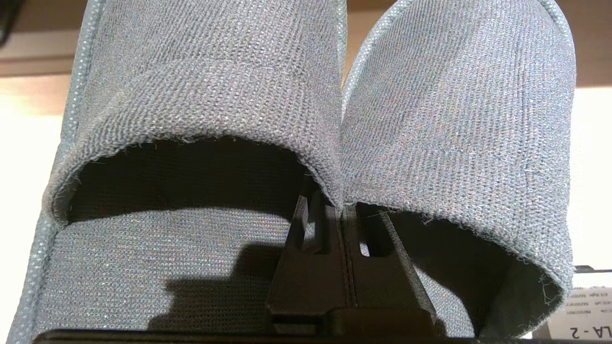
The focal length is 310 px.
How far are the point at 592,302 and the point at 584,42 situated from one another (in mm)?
692

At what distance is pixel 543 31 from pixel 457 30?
4.3 cm

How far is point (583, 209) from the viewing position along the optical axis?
66.5cm

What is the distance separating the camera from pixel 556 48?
5.73 inches

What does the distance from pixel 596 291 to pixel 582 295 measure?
0.061 feet

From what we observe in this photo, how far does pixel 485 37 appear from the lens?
136 mm

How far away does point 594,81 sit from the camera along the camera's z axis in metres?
0.74

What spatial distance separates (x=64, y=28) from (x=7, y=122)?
288mm

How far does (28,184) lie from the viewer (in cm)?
75.1

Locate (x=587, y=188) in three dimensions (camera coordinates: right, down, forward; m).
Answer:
(0.608, 0.036, 0.675)

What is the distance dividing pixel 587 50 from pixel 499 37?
897 mm

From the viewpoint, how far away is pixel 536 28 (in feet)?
0.48

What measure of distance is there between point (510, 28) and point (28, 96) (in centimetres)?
108.6

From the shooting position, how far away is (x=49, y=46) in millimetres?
773

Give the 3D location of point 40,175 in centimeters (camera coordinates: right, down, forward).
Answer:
(-66.2, 0.7, 75.7)

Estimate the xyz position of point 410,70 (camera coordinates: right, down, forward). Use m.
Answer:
(0.046, -0.046, 0.139)

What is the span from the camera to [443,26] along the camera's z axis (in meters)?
0.14

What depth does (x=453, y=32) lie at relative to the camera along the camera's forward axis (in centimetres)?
14.1
